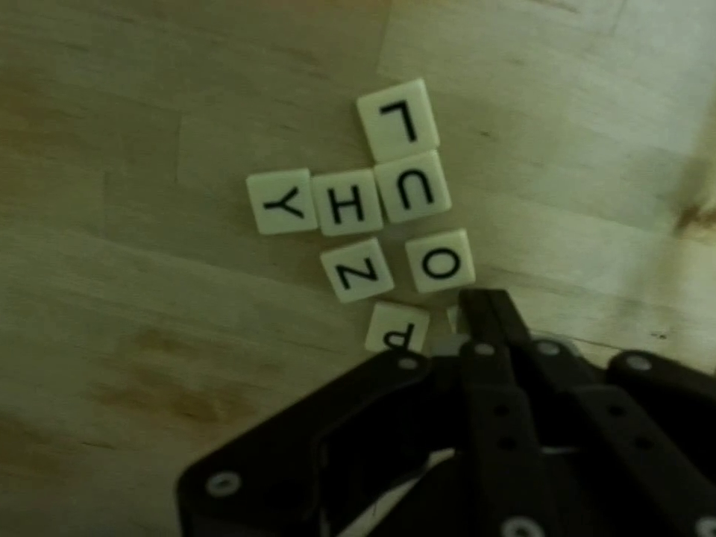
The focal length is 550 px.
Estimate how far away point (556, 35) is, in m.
0.139
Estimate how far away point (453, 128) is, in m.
0.152
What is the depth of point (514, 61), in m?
0.143
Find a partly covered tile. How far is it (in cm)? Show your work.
Location: (398, 325)
Edge pixels: (369, 324), (425, 336)
Size in the image = sqrt((425 - 369)**2 + (336 - 324)**2) = 57 px
Actual size ~ 1.9 cm
Distance from the camera = focal length * actual size / size in the image = 550 * 1.9 / 57 = 18.3 cm
